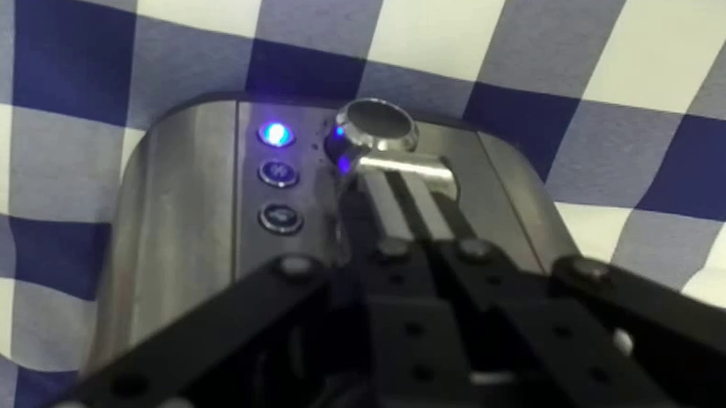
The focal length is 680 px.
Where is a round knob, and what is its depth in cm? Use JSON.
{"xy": [372, 122], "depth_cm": 19.3}
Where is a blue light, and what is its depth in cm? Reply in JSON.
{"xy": [275, 132], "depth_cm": 20.9}
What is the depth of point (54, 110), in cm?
24.6
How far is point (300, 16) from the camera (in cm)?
23.4
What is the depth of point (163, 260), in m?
0.17
